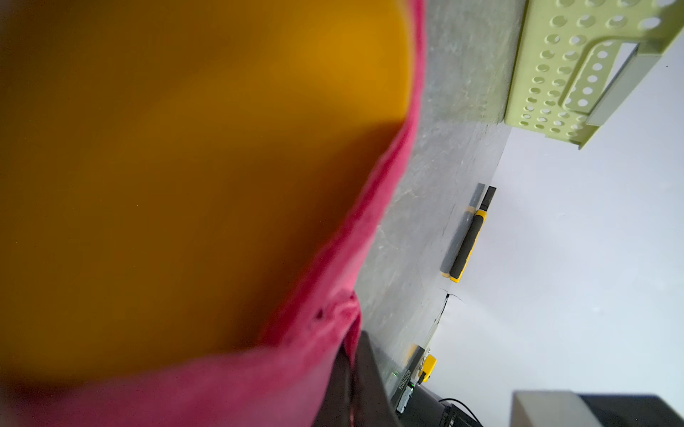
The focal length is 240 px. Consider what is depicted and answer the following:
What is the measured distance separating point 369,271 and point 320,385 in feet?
0.14

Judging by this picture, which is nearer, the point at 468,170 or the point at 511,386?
the point at 468,170

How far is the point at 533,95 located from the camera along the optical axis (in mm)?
241

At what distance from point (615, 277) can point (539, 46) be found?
50.6 cm

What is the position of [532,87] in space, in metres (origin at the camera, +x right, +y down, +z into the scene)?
(0.180, -0.111, 0.233)

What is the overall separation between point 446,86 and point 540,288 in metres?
0.60

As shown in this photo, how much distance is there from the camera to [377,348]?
0.16m

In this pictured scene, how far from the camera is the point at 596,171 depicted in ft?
1.51

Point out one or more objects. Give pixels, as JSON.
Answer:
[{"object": "napkin", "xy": [333, 281]}]

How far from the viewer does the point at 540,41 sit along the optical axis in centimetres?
19.0

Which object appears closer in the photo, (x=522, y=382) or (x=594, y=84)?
(x=594, y=84)

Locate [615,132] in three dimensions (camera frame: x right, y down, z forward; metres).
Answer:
(0.497, -0.134, 0.442)

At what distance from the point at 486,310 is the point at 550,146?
369 mm

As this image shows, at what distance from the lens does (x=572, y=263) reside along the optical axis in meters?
0.49

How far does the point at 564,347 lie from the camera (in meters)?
0.51

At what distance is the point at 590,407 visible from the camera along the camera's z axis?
7.9cm

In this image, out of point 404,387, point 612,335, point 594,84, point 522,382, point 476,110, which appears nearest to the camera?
point 476,110

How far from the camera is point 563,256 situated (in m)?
0.49
